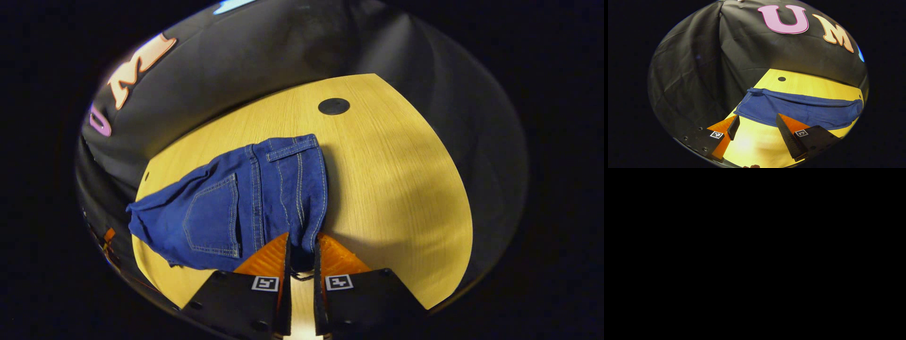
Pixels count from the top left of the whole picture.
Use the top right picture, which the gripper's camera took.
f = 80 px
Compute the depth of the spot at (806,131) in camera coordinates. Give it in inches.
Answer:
2.5
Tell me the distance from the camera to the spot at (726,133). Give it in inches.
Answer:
3.0
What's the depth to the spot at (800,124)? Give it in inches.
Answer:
3.6
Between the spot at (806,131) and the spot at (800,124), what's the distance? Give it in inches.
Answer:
1.1
